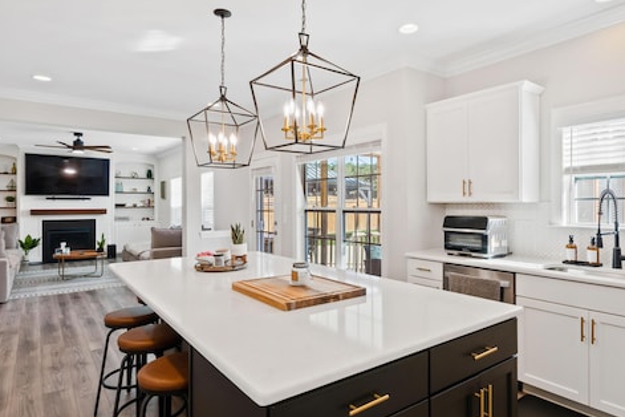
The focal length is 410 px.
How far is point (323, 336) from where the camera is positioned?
1.39m

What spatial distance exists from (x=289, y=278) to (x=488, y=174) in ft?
6.31

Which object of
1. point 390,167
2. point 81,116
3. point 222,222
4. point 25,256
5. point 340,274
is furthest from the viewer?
point 25,256

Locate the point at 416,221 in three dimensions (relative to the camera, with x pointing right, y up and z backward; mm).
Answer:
(950, -113, -3668)

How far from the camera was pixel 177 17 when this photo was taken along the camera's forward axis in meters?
2.92

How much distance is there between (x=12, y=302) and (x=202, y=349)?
582 centimetres

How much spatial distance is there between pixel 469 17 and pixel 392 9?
0.59 meters

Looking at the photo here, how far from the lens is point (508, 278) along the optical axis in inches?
108

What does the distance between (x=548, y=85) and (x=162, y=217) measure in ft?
32.3

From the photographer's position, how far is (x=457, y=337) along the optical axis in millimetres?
1451

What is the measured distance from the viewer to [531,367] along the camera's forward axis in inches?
106

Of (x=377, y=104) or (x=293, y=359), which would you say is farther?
(x=377, y=104)

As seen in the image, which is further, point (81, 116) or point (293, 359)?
point (81, 116)

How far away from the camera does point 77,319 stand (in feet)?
16.2

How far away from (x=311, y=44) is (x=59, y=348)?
358cm

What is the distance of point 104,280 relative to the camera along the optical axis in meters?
7.17

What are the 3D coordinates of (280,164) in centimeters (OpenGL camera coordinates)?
(-41, 60, -545)

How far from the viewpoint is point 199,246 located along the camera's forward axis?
6.26 m

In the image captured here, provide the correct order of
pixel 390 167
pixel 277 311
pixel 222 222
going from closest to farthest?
1. pixel 277 311
2. pixel 390 167
3. pixel 222 222

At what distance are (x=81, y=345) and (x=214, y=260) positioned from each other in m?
2.17

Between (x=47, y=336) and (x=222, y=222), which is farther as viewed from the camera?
(x=222, y=222)

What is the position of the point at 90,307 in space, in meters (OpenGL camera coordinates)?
(-2.85, -1.27, -5.48)

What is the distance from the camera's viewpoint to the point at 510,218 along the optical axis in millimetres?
3348
